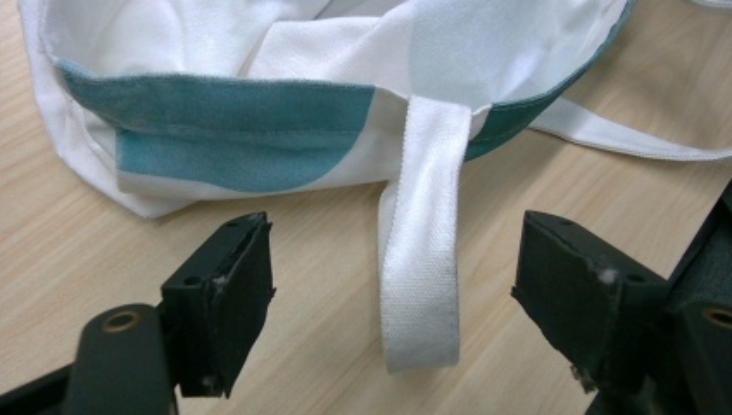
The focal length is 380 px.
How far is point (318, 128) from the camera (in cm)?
14.0
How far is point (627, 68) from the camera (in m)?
0.235
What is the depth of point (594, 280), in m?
0.071
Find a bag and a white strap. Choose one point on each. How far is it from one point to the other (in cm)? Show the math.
Bag: at (220, 99), depth ≈ 11.8 cm
White strap: at (418, 204), depth ≈ 11.7 cm
Offset across the image ≈ 7.1 cm
Depth offset = 11.8 - 11.7 = 0.1 cm
Straight-line distance = √(offset across the image² + depth offset²) = √(7.1² + 0.1²) = 7.1 cm
